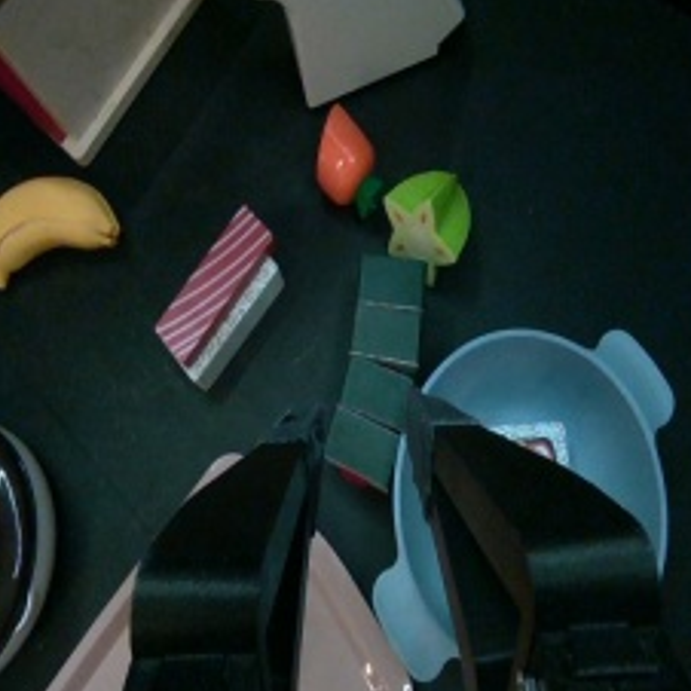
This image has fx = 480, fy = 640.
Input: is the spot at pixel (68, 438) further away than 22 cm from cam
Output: Yes
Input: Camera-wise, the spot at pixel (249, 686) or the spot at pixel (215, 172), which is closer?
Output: The spot at pixel (249, 686)
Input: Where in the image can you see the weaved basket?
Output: No weaved basket visible
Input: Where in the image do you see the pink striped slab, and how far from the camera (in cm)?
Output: (221, 291), 28 cm
